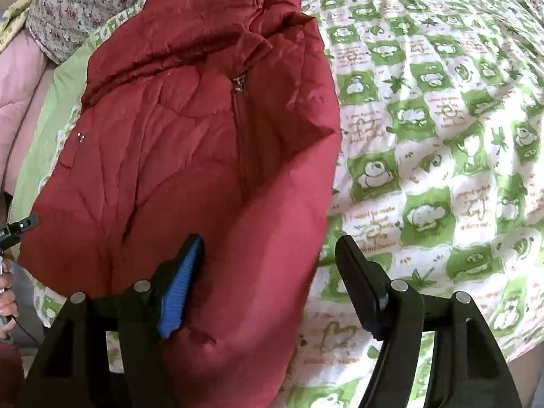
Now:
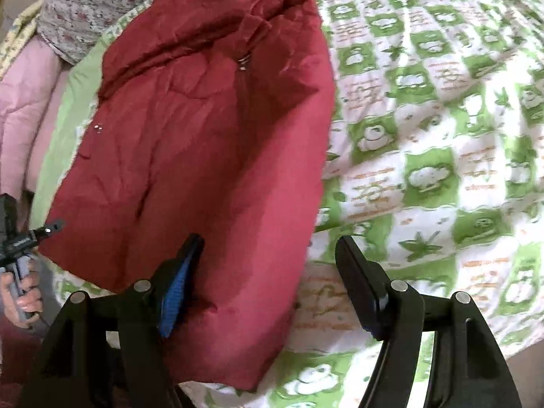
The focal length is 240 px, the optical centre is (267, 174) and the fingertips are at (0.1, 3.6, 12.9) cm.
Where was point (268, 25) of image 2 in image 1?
[269, 45]
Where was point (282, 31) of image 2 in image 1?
[285, 54]
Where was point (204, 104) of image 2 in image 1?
[197, 125]
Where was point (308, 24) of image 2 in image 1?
[311, 49]
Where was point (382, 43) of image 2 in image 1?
[383, 72]
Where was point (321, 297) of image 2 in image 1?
[328, 335]
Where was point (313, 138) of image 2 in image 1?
[320, 170]
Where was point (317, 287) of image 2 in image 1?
[323, 325]
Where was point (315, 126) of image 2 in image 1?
[322, 156]
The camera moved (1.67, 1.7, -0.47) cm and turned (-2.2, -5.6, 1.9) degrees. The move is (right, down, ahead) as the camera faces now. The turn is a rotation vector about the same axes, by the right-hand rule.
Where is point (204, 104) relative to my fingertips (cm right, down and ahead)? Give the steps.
Same point in image 1: (197, 125)
Lens distortion: small
Corrected for the turn = (197, 125) rotated by (2.2, 5.6, -1.9) degrees = (220, 119)
Parallax in x = 220 - 204 = 16 px
Pixels from centre = 220 - 267 = -47 px
Depth = (focal length * move right - pixels from centre * move ahead) / parallax = (240 * 1.67 - (-47) * (-0.47)) / 16 = (400.8 - 22.09) / 16 = 378.71 / 16 = 23.7 cm
Right of the camera ≈ -6.7 cm
Down from the camera ≈ -7.3 cm
From the fingertips = (right, down, depth) - fingertips = (-6.7, -7.3, 23.7) - (0.1, 3.6, 12.9) = (-6.8, -10.9, 10.8) cm
Is that point where the fingertips would close? no
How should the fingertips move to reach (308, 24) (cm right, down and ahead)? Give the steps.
Same point in image 1: (311, 49)
Lens distortion: noticeable, but triangulation still works here
Corrected for the turn = (311, 49) rotated by (2.2, 5.6, -1.9) degrees = (332, 32)
Parallax in x = 332 - 308 = 24 px
Pixels from centre = 332 - 267 = 65 px
Depth = (focal length * move right - pixels from centre * move ahead) / parallax = (240 * 1.67 - 65 * (-0.47)) / 24 = (400.8 - (-30.55)) / 24 = 431.35 / 24 = 18.0 cm
Right of the camera ≈ 3.6 cm
Down from the camera ≈ -13.3 cm
From the fingertips = (right, down, depth) - fingertips = (3.6, -13.3, 18.0) - (0.1, 3.6, 12.9) = (3.5, -16.9, 5.1) cm
Is that point where the fingertips would close? no
